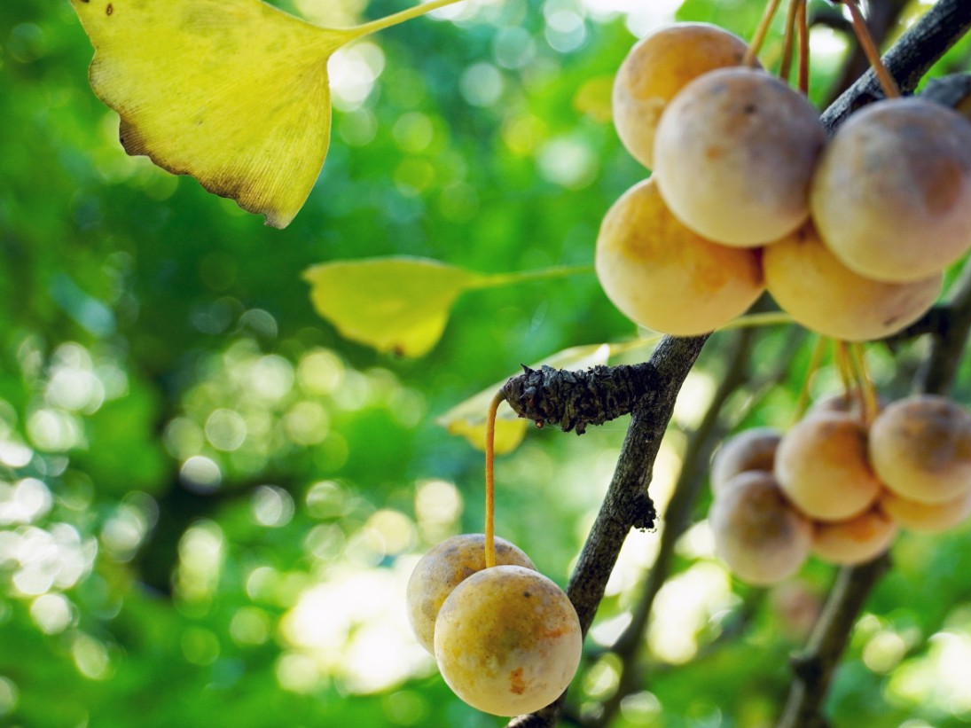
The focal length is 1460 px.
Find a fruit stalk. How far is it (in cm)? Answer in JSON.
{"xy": [490, 482], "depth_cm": 23.1}
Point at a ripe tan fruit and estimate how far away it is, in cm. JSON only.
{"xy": [902, 189], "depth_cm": 17.7}
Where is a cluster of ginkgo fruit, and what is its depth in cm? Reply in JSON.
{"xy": [803, 191], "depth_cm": 18.7}
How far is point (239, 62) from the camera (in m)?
0.22
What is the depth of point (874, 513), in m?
0.33
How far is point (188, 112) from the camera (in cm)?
22.0
